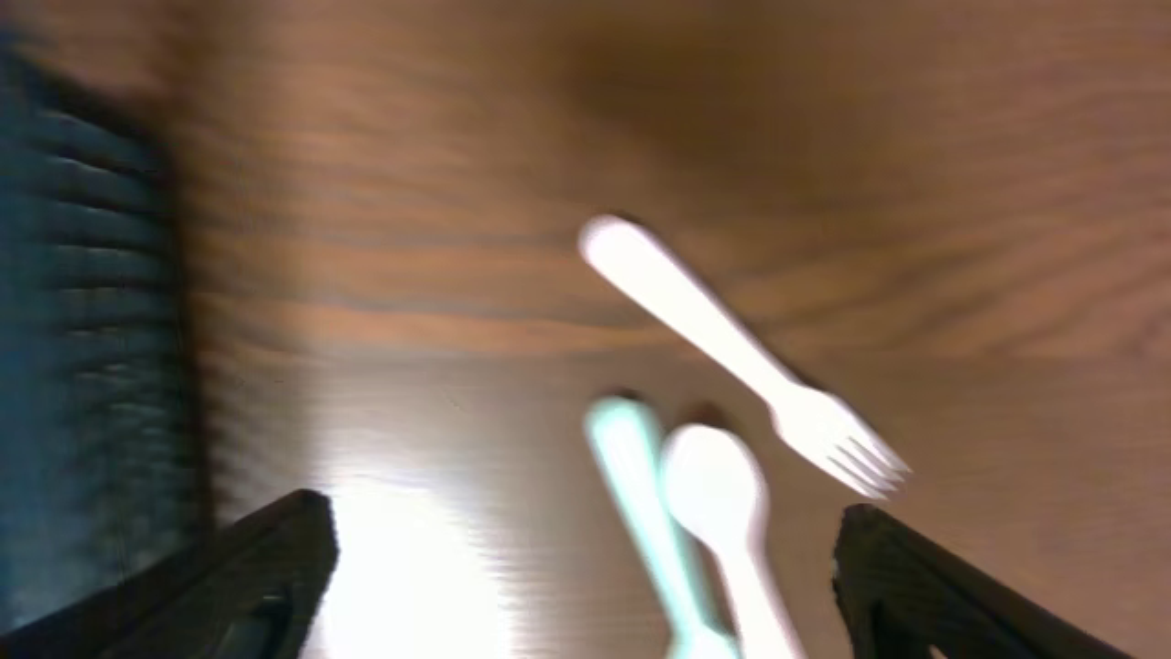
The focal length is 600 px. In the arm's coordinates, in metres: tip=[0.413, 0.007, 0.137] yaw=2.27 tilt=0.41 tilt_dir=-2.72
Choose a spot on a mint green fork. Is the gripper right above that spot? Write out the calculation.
Mint green fork: pixel (624, 432)
Where the gripper would land: (537, 399)
Offset right in the picture ≈ 0.037 m
Offset up in the picture ≈ -0.014 m
Picture right, in the arm's axes = (cos(yaw), sin(yaw)) = (cos(2.27), sin(2.27)) = (-0.644, 0.765)
Picture up, in the arm's axes = (-sin(yaw), cos(yaw)) = (-0.765, -0.644)
Move = offset right · picture right + offset up · picture up = 0.037 · (-0.644, 0.765) + (-0.014) · (-0.765, -0.644) = (-0.013, 0.037) m
Target = tip + move = (0.413, 0.007) + (-0.013, 0.037) = (0.400, 0.044) m
Length of the move = √((-0.013)² + 0.037²) = 0.039 m
Lined up (within 0.02 m)? 0.039 ≥ 0.02, so no
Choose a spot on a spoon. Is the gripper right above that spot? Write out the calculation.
Spoon: pixel (714, 482)
Where the gripper would land: (537, 399)
Offset right in the picture ≈ 0.075 m
Offset up in the picture ≈ -0.035 m
Picture right, in the arm's axes = (cos(yaw), sin(yaw)) = (cos(2.27), sin(2.27)) = (-0.644, 0.765)
Picture up, in the arm's axes = (-sin(yaw), cos(yaw)) = (-0.765, -0.644)
Move = offset right · picture right + offset up · picture up = 0.075 · (-0.644, 0.765) + (-0.035) · (-0.765, -0.644) = (-0.022, 0.080) m
Target = tip + move = (0.413, 0.007) + (-0.022, 0.080) = (0.391, 0.087) m
Length of the move = √((-0.022)² + 0.080²) = 0.083 m
Lined up (within 0.02 m)? 0.083 ≥ 0.02, so no
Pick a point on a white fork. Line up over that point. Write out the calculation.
White fork: pixel (818, 427)
Where the gripper would land: (537, 399)
Offset right in the picture ≈ 0.121 m
Offset up in the picture ≈ -0.013 m
Picture right, in the arm's axes = (cos(yaw), sin(yaw)) = (cos(2.27), sin(2.27)) = (-0.644, 0.765)
Picture up, in the arm's axes = (-sin(yaw), cos(yaw)) = (-0.765, -0.644)
Move = offset right · picture right + offset up · picture up = 0.121 · (-0.644, 0.765) + (-0.013) · (-0.765, -0.644) = (-0.068, 0.101) m
Target = tip + move = (0.413, 0.007) + (-0.068, 0.101) = (0.345, 0.108) m
Length of the move = √((-0.068)² + 0.101²) = 0.122 m
Lined up before the move (within 0.02 m)? 0.122 ≥ 0.02, so no
